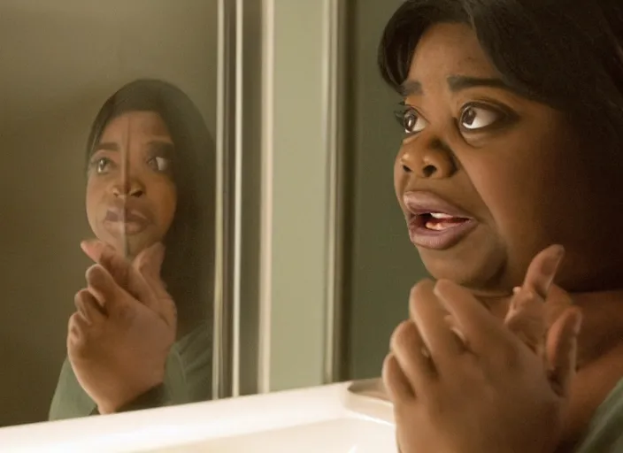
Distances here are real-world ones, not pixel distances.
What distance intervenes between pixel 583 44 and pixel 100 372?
740 mm

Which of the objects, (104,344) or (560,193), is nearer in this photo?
(560,193)

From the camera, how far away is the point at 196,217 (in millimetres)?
1096

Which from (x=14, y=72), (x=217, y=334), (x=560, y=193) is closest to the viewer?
(x=560, y=193)

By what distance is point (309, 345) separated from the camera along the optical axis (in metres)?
1.18

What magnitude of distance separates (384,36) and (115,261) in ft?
1.58

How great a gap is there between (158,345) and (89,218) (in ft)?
0.69

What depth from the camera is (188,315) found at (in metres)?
1.10

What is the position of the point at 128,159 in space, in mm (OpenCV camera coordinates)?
(-256, -93, 1038)

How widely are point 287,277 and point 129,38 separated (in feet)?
1.41

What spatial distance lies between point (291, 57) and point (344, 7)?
111 mm

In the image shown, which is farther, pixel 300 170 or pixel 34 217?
pixel 300 170

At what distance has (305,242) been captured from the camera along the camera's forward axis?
3.85 ft

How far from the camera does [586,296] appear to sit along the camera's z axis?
758mm

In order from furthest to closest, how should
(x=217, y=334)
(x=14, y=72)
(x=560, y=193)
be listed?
(x=217, y=334) → (x=14, y=72) → (x=560, y=193)

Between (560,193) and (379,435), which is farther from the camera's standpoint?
(379,435)

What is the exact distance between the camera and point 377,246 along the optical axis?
105 cm

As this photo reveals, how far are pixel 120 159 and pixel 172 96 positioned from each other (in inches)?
4.7

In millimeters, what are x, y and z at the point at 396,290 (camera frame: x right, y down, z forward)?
(113, 86, 993)

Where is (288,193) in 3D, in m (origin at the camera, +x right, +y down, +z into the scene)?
(-0.04, -0.05, 1.17)

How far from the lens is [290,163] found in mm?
1158

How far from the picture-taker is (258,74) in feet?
3.75

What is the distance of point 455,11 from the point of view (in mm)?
854
